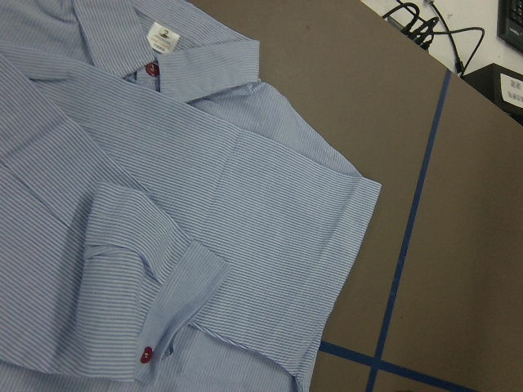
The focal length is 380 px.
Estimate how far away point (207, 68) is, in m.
0.361
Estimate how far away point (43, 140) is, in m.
0.296
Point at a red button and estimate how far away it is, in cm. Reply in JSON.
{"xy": [145, 358], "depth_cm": 30.8}
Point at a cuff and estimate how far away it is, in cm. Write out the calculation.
Position in the image: (149, 277)
Endpoints: (81, 277), (210, 296)
Span in pixels = sqrt((210 - 81)^2 + (296 - 277)^2) = 130 px
Physical span ≈ 10.8 cm
Depth = focal length * physical span / span in pixels = 380 * 10.8 / 130 = 31.6 cm
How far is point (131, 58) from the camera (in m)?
0.334
